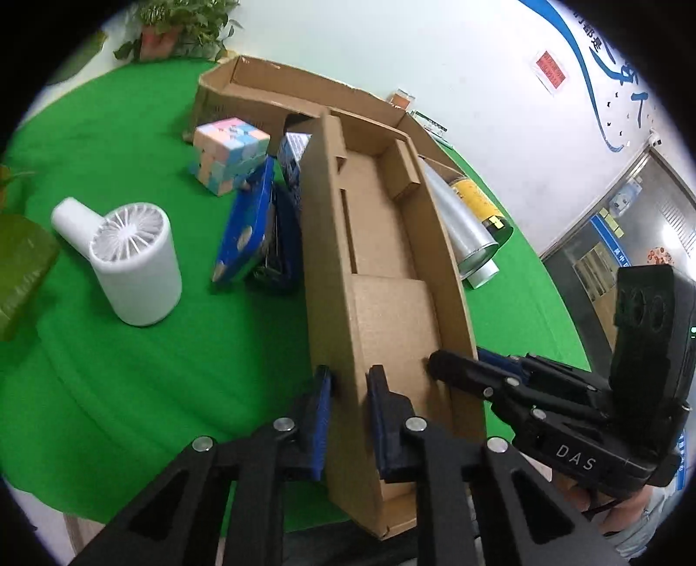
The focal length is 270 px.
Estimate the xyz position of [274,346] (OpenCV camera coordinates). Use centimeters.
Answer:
(-4.7, 2.9, 16.6)

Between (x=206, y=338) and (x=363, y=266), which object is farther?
(x=363, y=266)

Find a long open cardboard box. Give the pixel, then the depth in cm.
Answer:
[383, 270], 18.9 cm

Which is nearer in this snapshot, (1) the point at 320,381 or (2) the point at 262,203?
(1) the point at 320,381

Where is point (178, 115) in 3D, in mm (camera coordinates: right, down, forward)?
(-246, -269, 263)

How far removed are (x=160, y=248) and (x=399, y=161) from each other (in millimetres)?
197

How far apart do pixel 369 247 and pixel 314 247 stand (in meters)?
0.06

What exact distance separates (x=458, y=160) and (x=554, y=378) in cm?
94.8

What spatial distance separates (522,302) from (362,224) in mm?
360

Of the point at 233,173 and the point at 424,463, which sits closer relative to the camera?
the point at 424,463

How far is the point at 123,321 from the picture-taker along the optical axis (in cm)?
12.1

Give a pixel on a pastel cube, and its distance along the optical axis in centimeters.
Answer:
[229, 155], 17.6 centimeters

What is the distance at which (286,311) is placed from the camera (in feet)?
0.60

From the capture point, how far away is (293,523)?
0.365 feet

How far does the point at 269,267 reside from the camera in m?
0.17

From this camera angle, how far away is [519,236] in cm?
64.6

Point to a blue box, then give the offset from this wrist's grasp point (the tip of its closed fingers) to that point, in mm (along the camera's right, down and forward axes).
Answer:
(247,227), offset (-66, -83, 34)

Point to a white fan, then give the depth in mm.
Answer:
(130, 257), 95 mm

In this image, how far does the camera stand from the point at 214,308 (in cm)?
15.8

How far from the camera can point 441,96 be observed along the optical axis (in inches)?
34.57

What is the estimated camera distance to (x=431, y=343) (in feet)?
0.57
